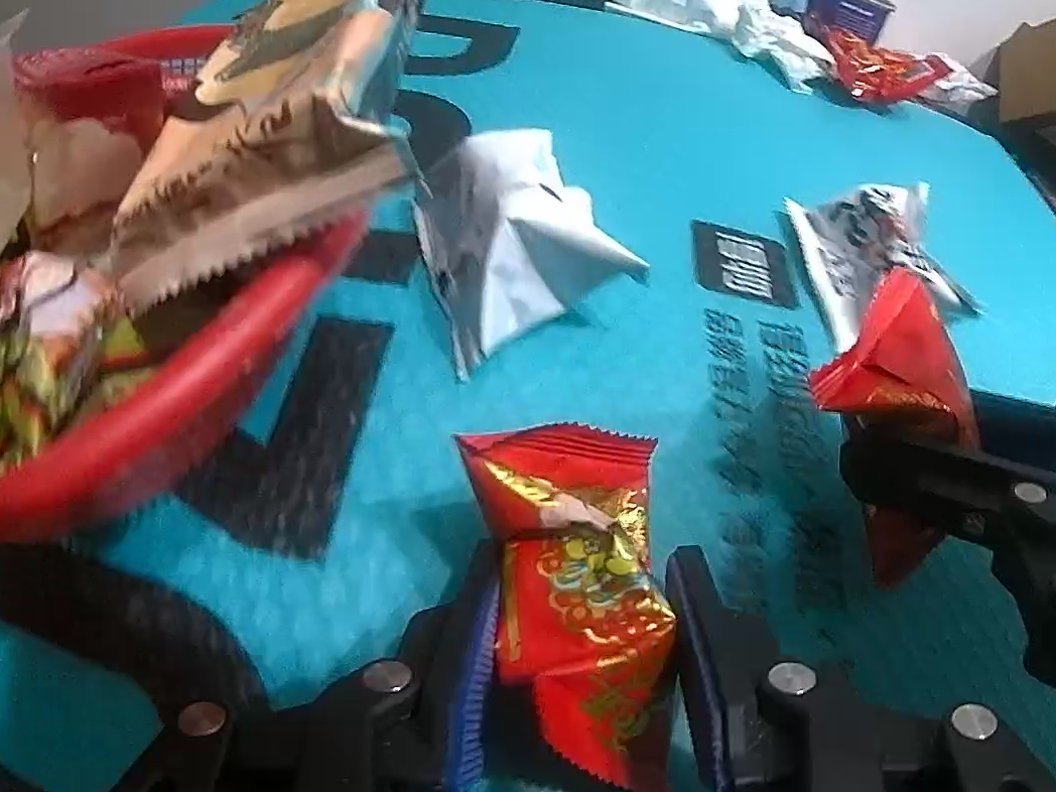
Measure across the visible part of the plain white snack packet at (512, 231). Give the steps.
Actual size ≈ 5.0 cm
Endpoints: (430, 279), (584, 190)
Apparent size = sqrt((584 - 430)^2 + (279 - 190)^2) = 178 px
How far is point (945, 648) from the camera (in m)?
0.14
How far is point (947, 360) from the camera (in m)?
0.13
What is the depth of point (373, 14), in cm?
9.3
